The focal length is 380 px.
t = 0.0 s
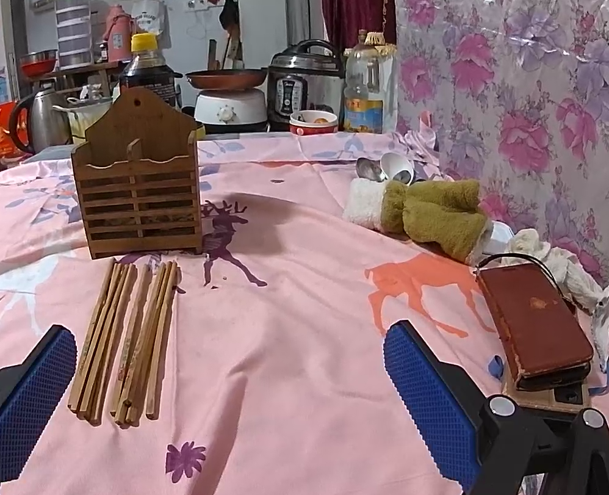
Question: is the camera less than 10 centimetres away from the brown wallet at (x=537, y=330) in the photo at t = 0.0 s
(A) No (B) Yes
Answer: (A) No

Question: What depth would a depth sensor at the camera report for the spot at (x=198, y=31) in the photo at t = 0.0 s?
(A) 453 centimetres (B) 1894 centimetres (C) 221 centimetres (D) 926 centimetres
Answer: (C) 221 centimetres

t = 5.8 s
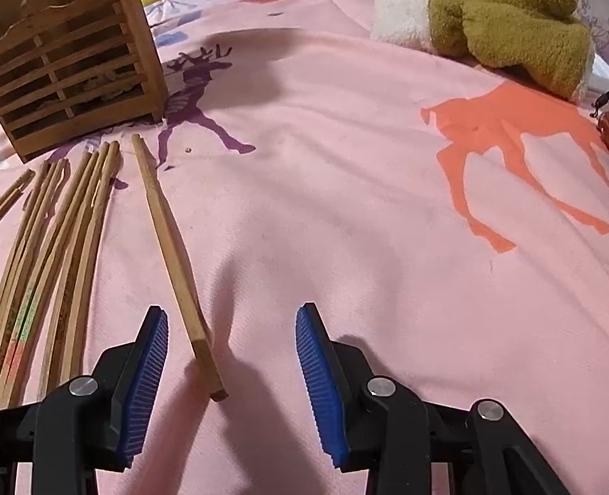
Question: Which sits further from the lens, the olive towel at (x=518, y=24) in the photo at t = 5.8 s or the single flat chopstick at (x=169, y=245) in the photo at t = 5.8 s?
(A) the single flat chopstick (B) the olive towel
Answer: (B) the olive towel

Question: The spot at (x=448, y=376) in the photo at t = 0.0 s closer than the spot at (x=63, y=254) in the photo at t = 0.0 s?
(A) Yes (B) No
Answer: (A) Yes

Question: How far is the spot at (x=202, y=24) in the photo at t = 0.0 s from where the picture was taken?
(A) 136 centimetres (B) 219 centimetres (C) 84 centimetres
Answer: (B) 219 centimetres

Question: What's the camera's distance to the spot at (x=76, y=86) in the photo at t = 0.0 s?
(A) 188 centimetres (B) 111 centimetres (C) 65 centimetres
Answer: (A) 188 centimetres

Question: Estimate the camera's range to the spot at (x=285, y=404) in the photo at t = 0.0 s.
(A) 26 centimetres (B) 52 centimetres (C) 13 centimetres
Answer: (A) 26 centimetres

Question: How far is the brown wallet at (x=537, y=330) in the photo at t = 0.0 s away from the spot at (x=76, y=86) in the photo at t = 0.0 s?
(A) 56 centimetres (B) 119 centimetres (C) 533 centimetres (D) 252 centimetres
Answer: (D) 252 centimetres

